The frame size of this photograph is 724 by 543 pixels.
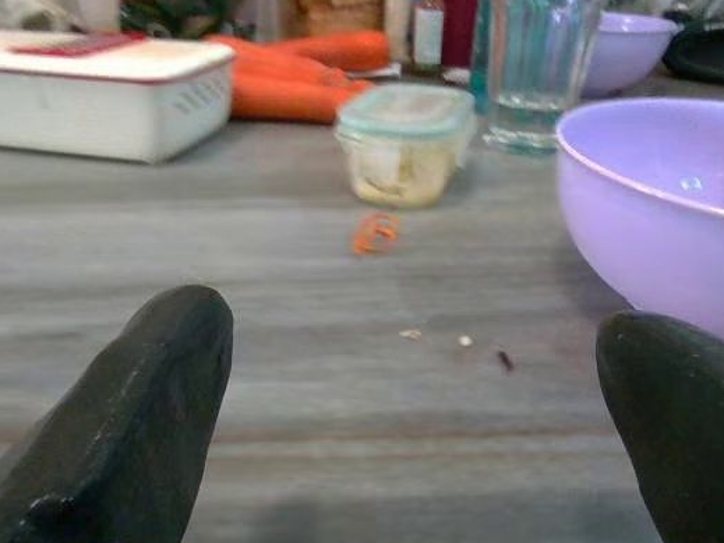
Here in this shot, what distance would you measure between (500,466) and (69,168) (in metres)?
0.317

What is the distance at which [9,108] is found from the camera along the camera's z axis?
35.1cm

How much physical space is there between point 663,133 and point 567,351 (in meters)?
0.125

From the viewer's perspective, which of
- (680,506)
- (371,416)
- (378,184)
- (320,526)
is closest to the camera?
(680,506)

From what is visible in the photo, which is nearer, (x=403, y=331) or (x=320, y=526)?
(x=320, y=526)

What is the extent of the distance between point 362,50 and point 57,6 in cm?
40.3

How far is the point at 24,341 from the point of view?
0.198 meters

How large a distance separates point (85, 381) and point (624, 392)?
80 mm

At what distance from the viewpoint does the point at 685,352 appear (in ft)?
0.252

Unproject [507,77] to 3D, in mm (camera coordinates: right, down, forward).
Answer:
(94, -126, 365)

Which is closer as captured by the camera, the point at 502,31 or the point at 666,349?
the point at 666,349

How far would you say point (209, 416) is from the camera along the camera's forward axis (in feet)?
0.297

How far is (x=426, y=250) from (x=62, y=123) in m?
0.243

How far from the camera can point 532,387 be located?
0.175 metres

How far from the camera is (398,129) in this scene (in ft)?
0.902

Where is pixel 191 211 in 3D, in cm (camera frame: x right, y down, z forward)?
(-8.8, -3.1, 29.5)

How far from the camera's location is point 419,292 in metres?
0.224

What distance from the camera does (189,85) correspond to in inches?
13.26

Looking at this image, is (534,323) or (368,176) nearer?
(534,323)

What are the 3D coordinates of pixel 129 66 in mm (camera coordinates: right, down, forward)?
(-135, -119, 333)

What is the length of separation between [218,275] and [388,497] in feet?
0.425

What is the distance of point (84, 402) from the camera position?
66 millimetres

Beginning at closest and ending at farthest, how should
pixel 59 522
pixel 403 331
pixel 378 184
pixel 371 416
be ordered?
pixel 59 522 → pixel 371 416 → pixel 403 331 → pixel 378 184
